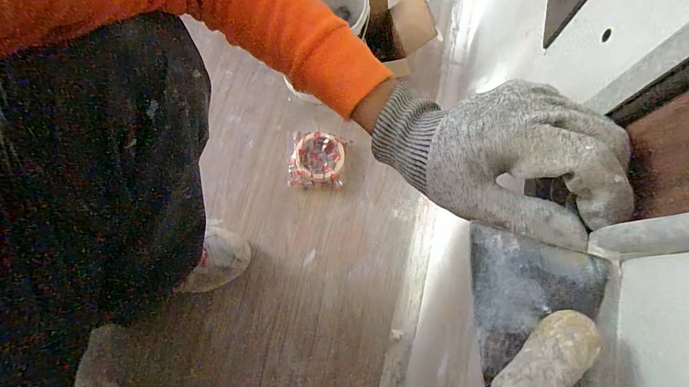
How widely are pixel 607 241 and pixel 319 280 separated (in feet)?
1.796

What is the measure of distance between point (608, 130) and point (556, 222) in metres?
0.052

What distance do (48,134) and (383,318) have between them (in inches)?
21.83

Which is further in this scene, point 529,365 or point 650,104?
point 650,104

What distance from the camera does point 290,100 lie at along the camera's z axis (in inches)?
29.92

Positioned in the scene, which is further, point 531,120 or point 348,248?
point 348,248

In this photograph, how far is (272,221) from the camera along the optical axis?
2.287 feet

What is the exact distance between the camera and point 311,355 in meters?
0.633

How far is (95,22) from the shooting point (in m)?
0.280

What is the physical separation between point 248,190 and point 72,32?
452mm

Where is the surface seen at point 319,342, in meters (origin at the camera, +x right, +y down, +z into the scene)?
(-0.047, 0.276, 0.639)

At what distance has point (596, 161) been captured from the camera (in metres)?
0.159

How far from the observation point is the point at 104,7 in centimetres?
27.2

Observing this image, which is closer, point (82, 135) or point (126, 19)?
point (126, 19)

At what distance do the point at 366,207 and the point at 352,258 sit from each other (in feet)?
0.348

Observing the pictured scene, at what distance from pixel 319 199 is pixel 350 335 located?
26.8 cm

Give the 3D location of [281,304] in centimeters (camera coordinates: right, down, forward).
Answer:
(-12.0, 20.9, 65.4)

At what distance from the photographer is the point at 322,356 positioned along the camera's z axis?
632 millimetres

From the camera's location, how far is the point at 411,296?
2.113 feet

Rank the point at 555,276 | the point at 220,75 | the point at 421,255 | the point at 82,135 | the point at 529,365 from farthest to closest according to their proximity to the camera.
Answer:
1. the point at 220,75
2. the point at 421,255
3. the point at 82,135
4. the point at 555,276
5. the point at 529,365

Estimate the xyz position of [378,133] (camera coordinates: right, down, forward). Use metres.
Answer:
(0.026, -0.046, 0.266)

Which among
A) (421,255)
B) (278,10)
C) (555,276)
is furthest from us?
(421,255)

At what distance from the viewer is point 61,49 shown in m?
0.293
